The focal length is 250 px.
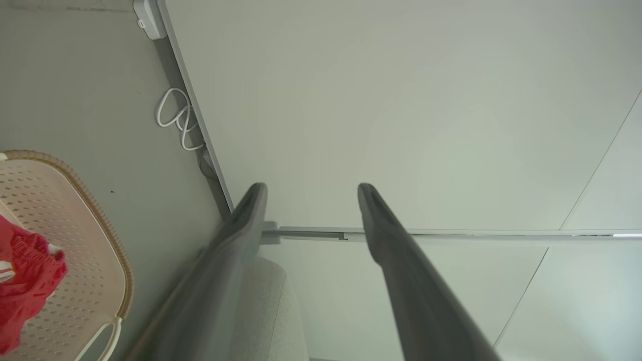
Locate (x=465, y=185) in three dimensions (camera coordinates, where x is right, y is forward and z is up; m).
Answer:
(0.459, 0.767, -0.040)

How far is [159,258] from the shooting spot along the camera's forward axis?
0.65m

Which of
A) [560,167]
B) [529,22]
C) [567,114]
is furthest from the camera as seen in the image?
[560,167]

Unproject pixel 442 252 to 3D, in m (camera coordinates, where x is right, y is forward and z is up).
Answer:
(0.460, 0.912, -0.303)

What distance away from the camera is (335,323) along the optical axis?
1277 mm

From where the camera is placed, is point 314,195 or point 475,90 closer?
point 475,90

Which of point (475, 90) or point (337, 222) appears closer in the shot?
point (475, 90)

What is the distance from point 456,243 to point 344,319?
0.72m

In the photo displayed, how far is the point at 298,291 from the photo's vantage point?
3.822 feet

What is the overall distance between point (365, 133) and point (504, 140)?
39.1 centimetres

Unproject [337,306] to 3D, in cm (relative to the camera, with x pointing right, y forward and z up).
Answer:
(8.5, 119.1, -65.9)

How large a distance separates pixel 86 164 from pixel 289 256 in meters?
0.76

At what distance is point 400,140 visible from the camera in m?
0.71

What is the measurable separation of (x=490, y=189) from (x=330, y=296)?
82.7 centimetres

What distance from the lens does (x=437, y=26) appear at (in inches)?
21.65

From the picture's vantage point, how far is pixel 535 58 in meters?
0.56

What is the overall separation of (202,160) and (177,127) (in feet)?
0.50

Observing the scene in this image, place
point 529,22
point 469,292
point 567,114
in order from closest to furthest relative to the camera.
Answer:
point 529,22
point 567,114
point 469,292

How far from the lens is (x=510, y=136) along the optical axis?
0.67 metres

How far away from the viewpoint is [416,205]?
0.83 metres

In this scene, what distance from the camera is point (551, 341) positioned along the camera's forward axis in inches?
45.30

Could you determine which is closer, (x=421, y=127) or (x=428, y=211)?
(x=421, y=127)

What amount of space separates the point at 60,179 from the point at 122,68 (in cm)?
37.0
